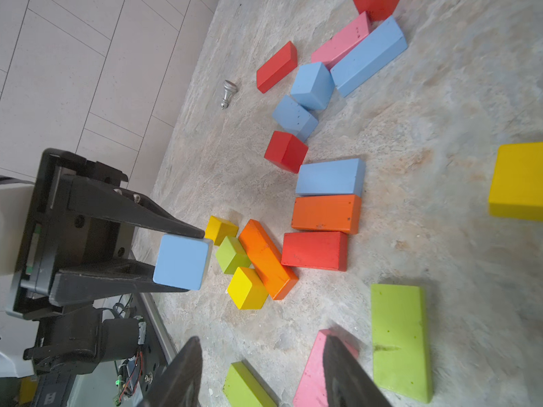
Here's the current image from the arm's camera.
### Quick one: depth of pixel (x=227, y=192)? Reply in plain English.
Pixel (x=227, y=192) sits 35.2 cm from the camera.

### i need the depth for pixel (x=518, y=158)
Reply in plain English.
In this image, the depth of pixel (x=518, y=158) is roughly 12.1 cm.

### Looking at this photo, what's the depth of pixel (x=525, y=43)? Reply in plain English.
By my estimate, pixel (x=525, y=43) is 15.7 cm from the camera.

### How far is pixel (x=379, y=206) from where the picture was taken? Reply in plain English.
By my estimate, pixel (x=379, y=206) is 19.1 cm from the camera.

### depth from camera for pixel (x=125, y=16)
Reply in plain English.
The distance between the lens and pixel (x=125, y=16) is 53.5 cm.

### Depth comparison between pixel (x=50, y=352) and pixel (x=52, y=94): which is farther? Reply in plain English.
Of pixel (x=50, y=352) and pixel (x=52, y=94), the one farther from the camera is pixel (x=52, y=94).

